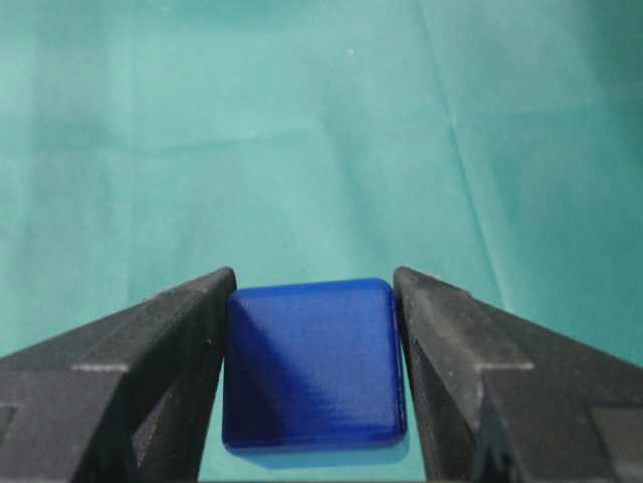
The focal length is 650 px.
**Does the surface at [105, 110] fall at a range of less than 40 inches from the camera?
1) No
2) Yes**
2)

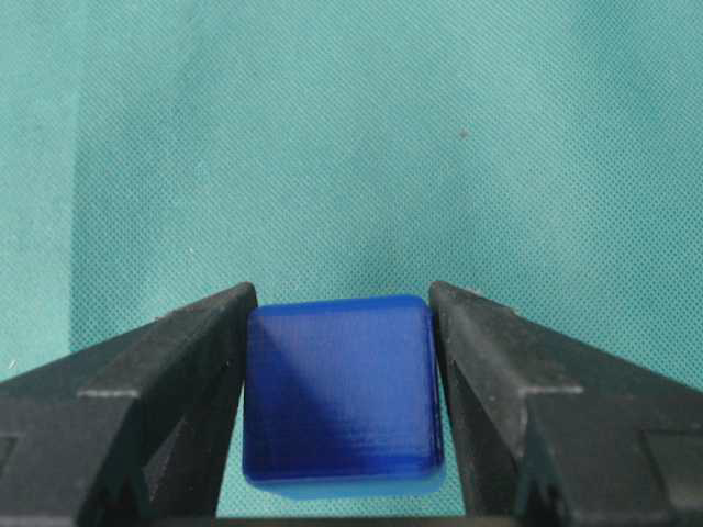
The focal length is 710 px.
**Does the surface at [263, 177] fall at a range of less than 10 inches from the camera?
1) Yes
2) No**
1)

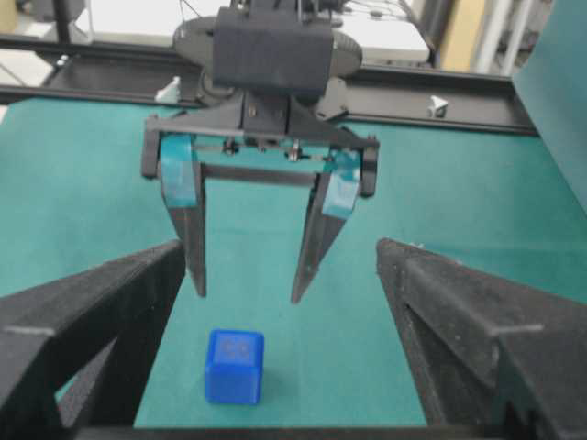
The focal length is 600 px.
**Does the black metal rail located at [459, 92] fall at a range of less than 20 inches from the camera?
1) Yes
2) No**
2)

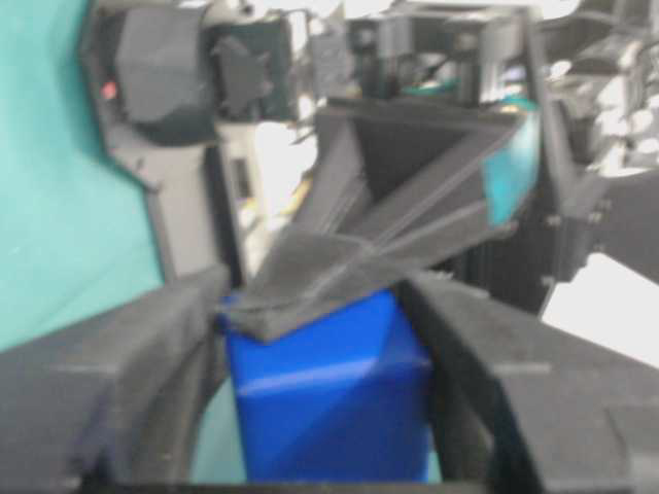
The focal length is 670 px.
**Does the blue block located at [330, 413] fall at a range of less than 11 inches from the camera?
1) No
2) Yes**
2)

